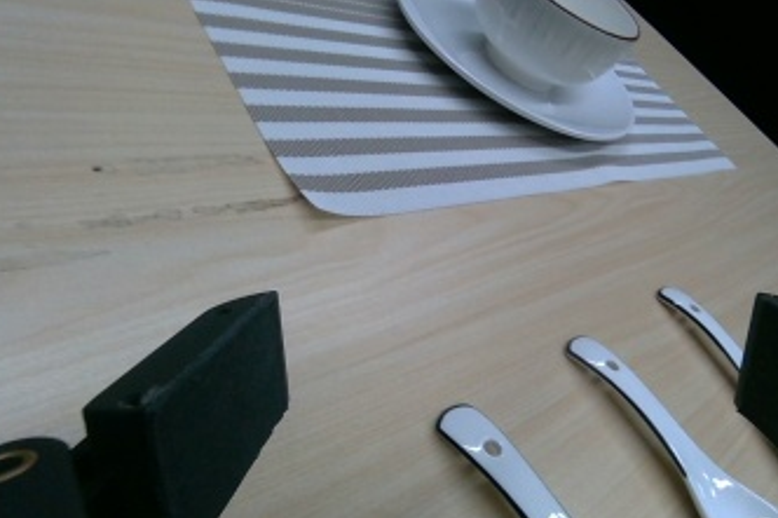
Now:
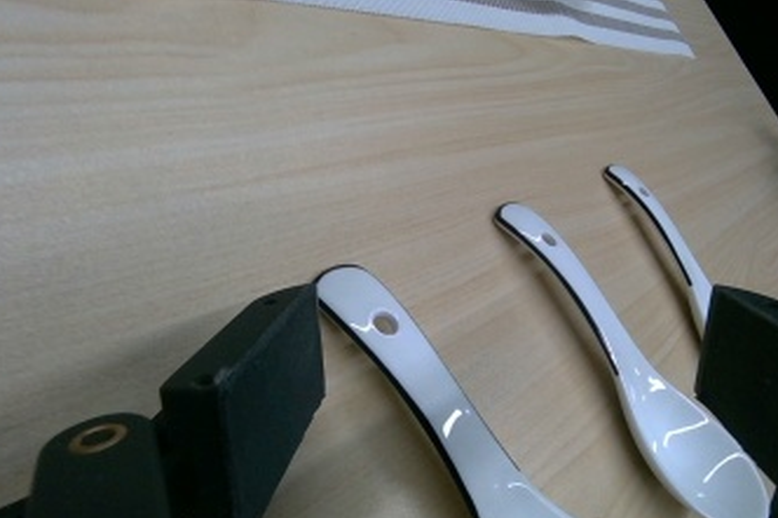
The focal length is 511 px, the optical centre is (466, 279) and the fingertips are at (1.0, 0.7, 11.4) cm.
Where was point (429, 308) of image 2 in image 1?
[522, 432]
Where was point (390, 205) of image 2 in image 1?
[485, 353]
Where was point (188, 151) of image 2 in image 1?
[349, 335]
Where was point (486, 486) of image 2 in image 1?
out of view
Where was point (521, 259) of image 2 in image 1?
[591, 383]
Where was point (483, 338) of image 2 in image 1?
[567, 453]
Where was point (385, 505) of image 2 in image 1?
out of view
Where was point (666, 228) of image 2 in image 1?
[719, 338]
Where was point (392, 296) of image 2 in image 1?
[494, 425]
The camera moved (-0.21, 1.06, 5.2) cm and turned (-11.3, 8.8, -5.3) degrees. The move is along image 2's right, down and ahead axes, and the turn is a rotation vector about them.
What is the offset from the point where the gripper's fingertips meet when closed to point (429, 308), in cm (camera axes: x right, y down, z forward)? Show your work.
Match in image 1: (522, 432)
Lens distortion: small
With the camera's turn undone = (522, 432) rotated by (11.3, -8.8, 5.3) degrees = (433, 327)
Disparity in y = 327 - 308 = 19 px
Pixels from centre = 327 - 279 = 48 px
Depth = (focal length · move down - pixels from centre · move ahead) / disparity = (511 · 1.06 - 48 · 5.2) / 19 = (541.66 - 249.6) / 19 = 292.06 / 19 = 15.4 cm
Right of the camera = (x - centre x) · depth / focal length = (429 - 466) · 15.4 / 511 = -1.1 cm
Down from the camera = (y - centre y) · depth / focal length = (308 - 279) · 15.4 / 511 = 0.9 cm
From the fingertips = (right, down, depth) - fingertips = (-1.1, 0.9, 15.4) - (1.0, 0.7, 11.4) = (-2.1, 0.2, 4.0) cm
Between the fingers? no
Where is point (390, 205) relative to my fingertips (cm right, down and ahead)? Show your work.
Match in image 1: (485, 353)
Lens distortion: small
With the camera's turn undone = (485, 353) rotated by (11.3, -8.8, 5.3) degrees = (404, 250)
Disparity in y = 250 - 205 = 45 px
Pixels from centre = 250 - 279 = -29 px
Depth = (focal length · move down - pixels from centre · move ahead) / disparity = (511 · 1.06 - (-29) · 5.2) / 45 = (541.66 - (-150.8)) / 45 = 692.46 / 45 = 15.4 cm
Right of the camera = (x - centre x) · depth / focal length = (390 - 466) · 15.4 / 511 = -2.3 cm
Down from the camera = (y - centre y) · depth / focal length = (205 - 279) · 15.4 / 511 = -2.2 cm
From the fingertips = (right, down, depth) - fingertips = (-2.3, -2.2, 15.4) - (1.0, 0.7, 11.4) = (-3.3, -2.9, 4.0) cm
Between the fingers? no
